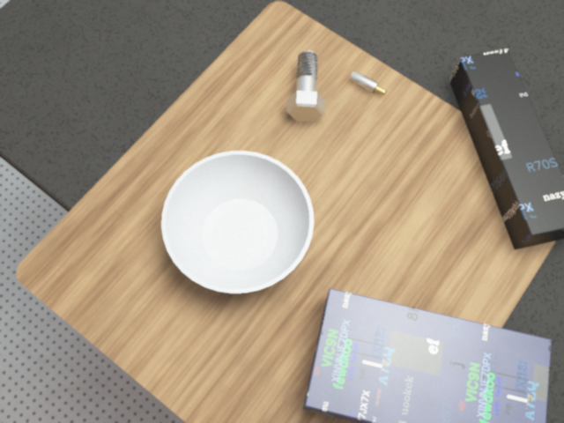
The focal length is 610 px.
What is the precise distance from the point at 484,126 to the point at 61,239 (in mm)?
387

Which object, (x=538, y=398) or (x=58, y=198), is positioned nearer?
(x=538, y=398)

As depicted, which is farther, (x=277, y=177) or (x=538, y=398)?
(x=277, y=177)

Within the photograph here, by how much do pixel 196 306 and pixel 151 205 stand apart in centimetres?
10.2

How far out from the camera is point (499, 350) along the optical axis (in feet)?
1.53

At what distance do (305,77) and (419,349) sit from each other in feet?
0.87

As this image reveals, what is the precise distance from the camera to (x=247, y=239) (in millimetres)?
531

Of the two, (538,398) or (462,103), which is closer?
(538,398)

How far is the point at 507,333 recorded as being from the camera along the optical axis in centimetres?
47.0

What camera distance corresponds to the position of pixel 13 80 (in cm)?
59.3

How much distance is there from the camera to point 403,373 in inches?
18.02

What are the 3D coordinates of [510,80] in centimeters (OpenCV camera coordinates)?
(20.8, -11.9, 55.3)

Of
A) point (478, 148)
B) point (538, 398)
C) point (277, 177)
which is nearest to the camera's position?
point (538, 398)

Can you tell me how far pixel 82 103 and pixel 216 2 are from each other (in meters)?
0.17

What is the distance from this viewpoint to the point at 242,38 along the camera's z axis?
0.61 m

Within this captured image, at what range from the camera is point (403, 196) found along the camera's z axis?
552 millimetres

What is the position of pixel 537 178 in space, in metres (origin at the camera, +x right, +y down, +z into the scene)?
(0.217, -0.028, 0.517)

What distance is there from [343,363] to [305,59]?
284 mm

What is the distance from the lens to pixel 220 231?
53.3 cm

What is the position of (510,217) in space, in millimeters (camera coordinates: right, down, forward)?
(199, 5, 528)

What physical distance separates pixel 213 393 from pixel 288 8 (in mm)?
387

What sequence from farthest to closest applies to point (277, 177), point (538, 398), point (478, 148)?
point (478, 148) > point (277, 177) > point (538, 398)

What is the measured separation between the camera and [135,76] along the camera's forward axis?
597 millimetres
